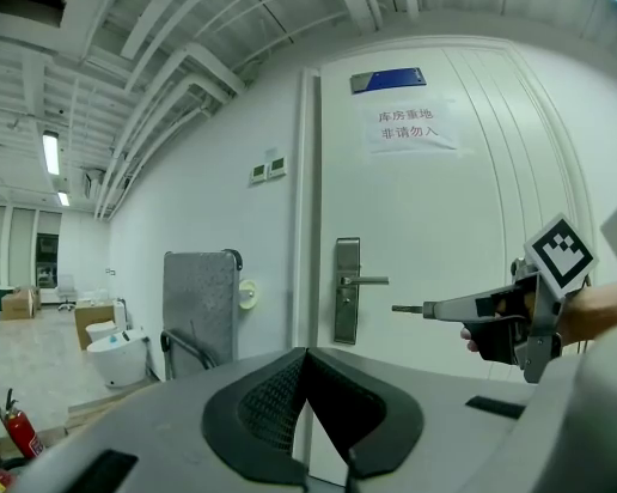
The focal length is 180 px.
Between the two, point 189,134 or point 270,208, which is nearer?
point 270,208

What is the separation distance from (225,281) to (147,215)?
1.786m

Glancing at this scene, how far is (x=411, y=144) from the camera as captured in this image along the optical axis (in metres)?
0.499

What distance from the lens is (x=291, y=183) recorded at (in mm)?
727

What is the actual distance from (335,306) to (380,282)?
0.170m

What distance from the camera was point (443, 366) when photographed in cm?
39.2

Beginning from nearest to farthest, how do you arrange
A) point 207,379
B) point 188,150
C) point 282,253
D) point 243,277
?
point 207,379
point 282,253
point 243,277
point 188,150

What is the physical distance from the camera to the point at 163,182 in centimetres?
142.1

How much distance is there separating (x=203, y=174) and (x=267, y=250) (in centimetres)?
78.8

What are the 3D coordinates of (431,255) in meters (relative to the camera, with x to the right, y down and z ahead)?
(0.343, 0.021, 0.454)

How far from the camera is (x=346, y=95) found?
0.607m

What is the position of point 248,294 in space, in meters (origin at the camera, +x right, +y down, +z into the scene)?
(-0.239, 0.191, 0.675)

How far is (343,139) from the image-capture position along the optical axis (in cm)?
59.6

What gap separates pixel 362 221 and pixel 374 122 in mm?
365

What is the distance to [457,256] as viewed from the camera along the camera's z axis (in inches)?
16.65

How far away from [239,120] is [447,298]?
4.419 feet

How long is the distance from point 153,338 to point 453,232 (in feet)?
7.613

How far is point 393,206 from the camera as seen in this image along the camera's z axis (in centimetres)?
51.0

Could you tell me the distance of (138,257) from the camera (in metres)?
1.616

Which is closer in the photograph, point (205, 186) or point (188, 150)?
point (205, 186)

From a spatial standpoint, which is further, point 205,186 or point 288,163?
point 205,186

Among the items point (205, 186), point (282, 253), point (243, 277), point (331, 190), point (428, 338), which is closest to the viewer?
point (428, 338)

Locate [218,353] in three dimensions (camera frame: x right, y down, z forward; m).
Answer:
(-0.338, 0.398, 0.564)
